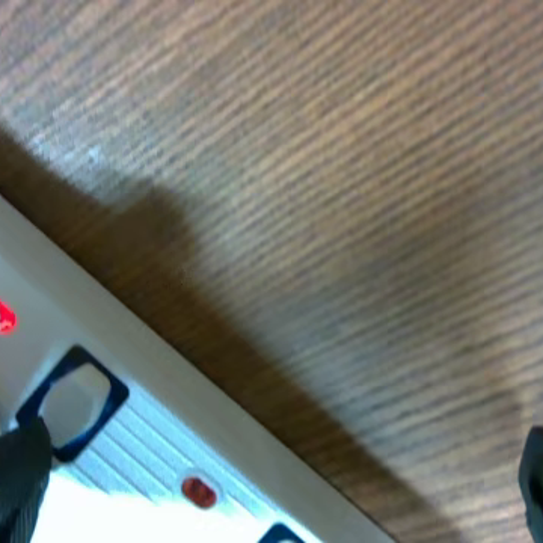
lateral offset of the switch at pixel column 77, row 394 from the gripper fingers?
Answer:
To be in line with the switch at pixel column 77, row 394, the fingertips should slide 4.1 centimetres left.
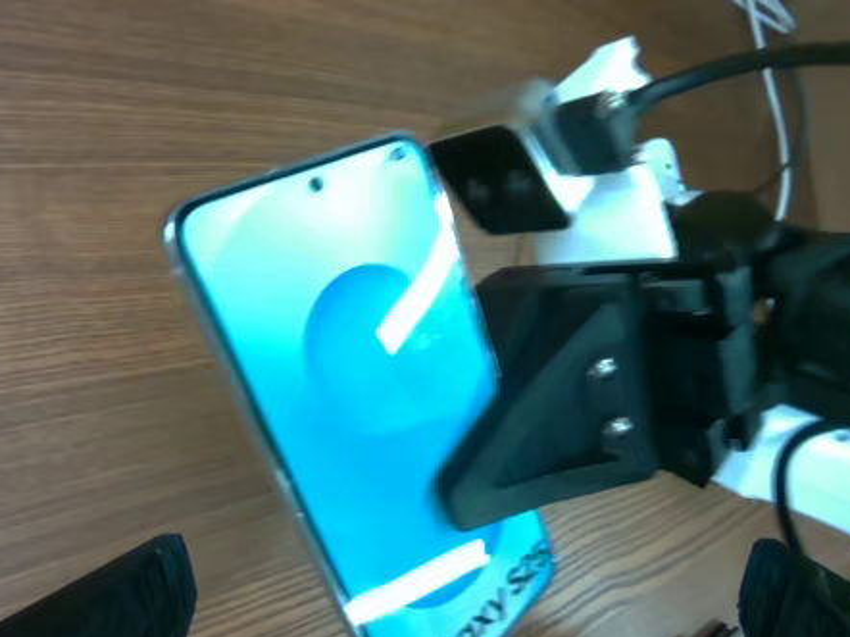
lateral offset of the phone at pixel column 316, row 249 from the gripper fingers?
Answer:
To be in line with the phone at pixel column 316, row 249, the fingertips should slide 3.6 centimetres left.
